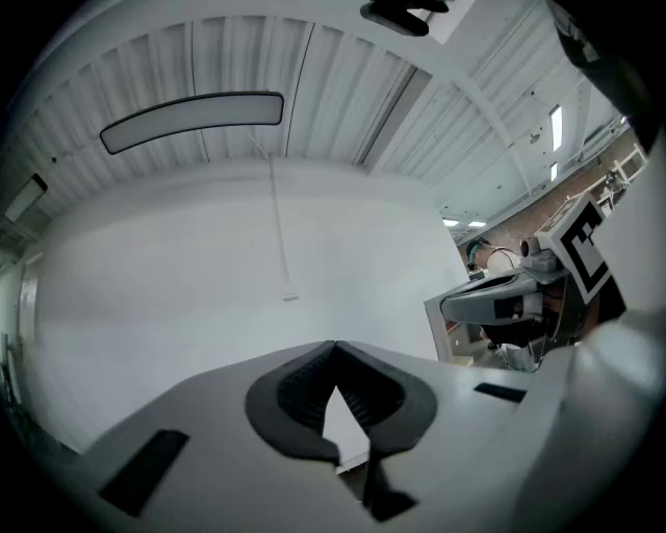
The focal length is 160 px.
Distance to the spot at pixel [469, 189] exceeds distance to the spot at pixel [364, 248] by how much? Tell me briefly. Roughly 831 millimeters farther from the camera.
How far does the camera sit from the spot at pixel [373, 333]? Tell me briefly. The spot at pixel [373, 333] sits about 953 millimeters away.
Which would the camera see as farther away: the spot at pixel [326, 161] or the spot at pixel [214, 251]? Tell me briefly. The spot at pixel [326, 161], it's more distant.
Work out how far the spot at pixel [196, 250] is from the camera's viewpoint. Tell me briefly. About 760 millimeters from the camera.
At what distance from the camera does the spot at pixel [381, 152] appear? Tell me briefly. Around 1250 millimeters.
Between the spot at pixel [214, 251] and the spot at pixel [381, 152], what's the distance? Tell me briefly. It comes to 1574 millimeters.
